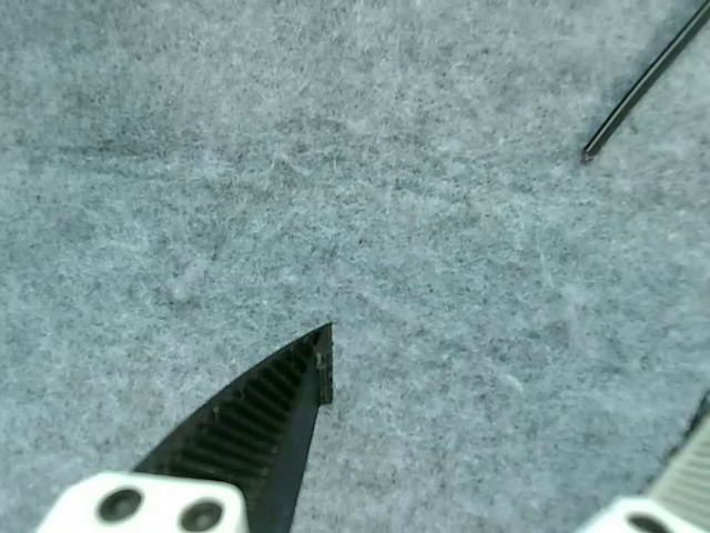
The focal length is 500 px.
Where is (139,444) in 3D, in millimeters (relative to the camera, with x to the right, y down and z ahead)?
(-67, 55, 157)

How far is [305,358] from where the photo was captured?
0.119 m

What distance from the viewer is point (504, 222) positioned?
0.471 feet

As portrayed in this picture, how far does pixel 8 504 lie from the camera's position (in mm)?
161

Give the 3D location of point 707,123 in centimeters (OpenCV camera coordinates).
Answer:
(9.7, -3.9, 13.8)

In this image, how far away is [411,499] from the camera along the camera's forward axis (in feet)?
0.489

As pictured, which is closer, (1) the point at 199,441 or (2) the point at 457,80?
(1) the point at 199,441

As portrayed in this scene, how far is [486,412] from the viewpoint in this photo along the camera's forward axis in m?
0.146

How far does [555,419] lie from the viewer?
14.4 cm

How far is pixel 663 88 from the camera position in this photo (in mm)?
139

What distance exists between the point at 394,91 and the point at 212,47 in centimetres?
5.6

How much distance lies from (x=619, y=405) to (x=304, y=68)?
13.3 cm

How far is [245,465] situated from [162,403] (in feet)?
0.263

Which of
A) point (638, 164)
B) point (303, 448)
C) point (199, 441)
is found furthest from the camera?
point (638, 164)

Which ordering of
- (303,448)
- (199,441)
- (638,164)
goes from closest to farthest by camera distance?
(199,441), (303,448), (638,164)

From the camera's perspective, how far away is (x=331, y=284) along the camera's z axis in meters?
0.149

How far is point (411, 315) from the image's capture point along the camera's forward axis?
0.481 feet

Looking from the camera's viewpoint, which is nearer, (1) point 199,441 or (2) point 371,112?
(1) point 199,441

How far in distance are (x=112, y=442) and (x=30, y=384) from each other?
33 millimetres

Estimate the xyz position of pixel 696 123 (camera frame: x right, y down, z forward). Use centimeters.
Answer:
(9.4, -3.9, 13.8)

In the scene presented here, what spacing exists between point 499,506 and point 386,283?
2.86 inches

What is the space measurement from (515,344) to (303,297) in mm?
63

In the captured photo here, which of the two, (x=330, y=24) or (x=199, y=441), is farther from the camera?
(x=330, y=24)
